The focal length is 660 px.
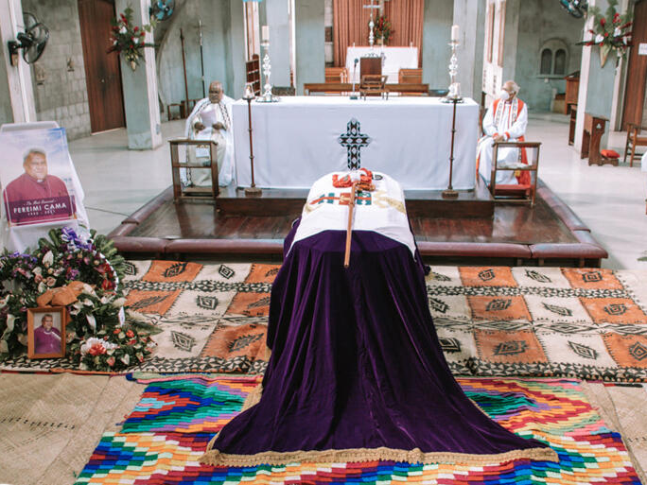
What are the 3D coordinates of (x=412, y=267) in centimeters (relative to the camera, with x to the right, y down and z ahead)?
(50, 14, 367)

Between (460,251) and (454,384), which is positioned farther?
(460,251)

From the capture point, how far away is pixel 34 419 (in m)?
3.79

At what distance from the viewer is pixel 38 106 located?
40.7ft

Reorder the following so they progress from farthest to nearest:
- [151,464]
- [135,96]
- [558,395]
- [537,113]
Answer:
[537,113] → [135,96] → [558,395] → [151,464]

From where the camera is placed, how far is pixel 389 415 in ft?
11.1

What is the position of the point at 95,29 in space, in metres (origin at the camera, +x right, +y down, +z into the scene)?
(-4.87, -4.54, 14.10)

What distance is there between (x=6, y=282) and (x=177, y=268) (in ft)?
4.87

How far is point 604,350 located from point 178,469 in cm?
296

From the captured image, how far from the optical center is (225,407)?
3.82 meters

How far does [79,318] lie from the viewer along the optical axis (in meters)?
4.58

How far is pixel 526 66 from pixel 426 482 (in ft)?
55.1

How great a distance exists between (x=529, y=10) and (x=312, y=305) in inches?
643

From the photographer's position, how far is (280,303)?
13.0 feet

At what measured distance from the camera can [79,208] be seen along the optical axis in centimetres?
539

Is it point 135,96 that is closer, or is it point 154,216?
point 154,216

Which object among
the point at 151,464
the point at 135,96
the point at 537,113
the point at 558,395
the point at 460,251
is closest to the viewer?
the point at 151,464

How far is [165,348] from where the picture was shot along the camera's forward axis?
4618 mm

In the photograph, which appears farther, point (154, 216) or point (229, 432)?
point (154, 216)

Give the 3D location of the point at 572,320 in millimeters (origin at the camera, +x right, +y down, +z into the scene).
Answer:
(1881, 593, 4938)

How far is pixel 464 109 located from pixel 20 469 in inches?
221

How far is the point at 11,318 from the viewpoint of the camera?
4.48m

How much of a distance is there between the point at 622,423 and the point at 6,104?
23.5 ft
